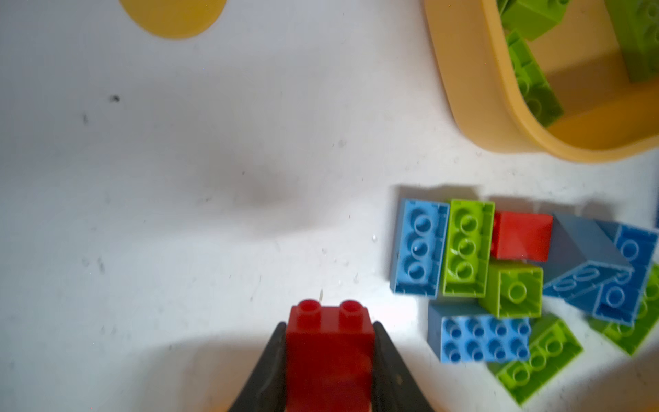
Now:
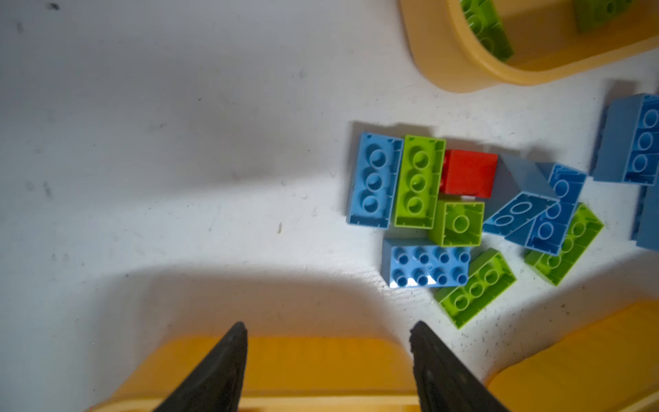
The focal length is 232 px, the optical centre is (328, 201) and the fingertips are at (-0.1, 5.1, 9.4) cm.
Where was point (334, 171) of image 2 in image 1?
[375, 235]
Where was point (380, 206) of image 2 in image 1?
[426, 272]
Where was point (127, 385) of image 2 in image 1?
out of view
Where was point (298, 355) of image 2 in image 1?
out of view
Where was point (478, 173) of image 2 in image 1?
[532, 235]
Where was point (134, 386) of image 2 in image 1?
out of view
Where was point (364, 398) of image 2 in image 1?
out of view
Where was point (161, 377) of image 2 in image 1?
out of view
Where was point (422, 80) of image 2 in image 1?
[463, 140]
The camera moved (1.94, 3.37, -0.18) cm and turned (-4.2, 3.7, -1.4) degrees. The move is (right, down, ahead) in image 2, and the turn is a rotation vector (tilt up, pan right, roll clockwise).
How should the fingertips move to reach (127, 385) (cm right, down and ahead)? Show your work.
Match in image 1: out of view, so can't triangulate
Depth ≈ 13.2 cm
Right of the camera ≈ -11.5 cm
Down from the camera ≈ 9.8 cm
From the fingertips = (right, down, depth) − fingertips = (-11.5, 9.8, 13.2) − (-0.1, 5.1, 9.4) = (-11.4, 4.7, 3.8) cm
Between the fingers? no
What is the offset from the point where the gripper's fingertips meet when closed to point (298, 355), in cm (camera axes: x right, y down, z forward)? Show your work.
Match in image 1: out of view, so can't triangulate
Depth ≈ 17.0 cm
Right of the camera ≈ -2.3 cm
Down from the camera ≈ 10.6 cm
From the fingertips = (right, down, depth) − fingertips = (-2.3, 10.6, 17.0) − (-0.1, 5.1, 9.4) = (-2.2, 5.5, 7.6) cm
Between the fingers? no
